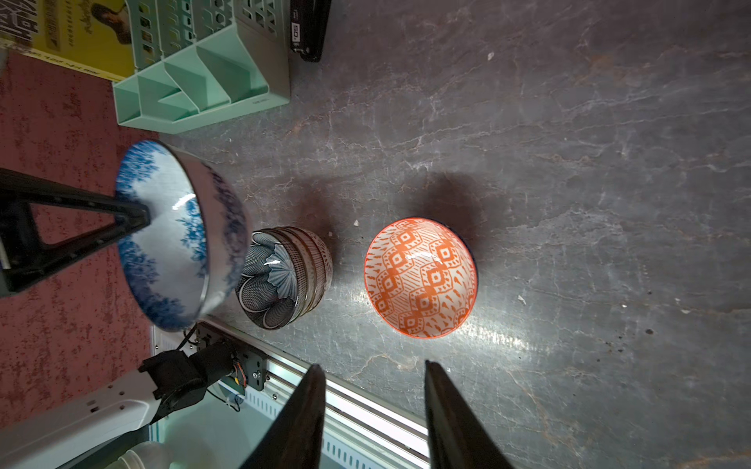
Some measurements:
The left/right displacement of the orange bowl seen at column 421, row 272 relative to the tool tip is 58 millimeters right.
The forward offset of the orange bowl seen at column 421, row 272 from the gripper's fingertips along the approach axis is 200 millimeters.
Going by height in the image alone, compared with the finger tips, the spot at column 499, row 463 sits lower.
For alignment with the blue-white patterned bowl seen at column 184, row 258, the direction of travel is left.
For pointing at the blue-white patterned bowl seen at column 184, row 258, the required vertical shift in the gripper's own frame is down.
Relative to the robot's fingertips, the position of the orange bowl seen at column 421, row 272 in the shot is higher.
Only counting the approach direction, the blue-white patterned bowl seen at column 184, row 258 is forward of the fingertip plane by 121 millimeters.
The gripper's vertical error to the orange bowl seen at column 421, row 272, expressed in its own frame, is 96 millimeters down.
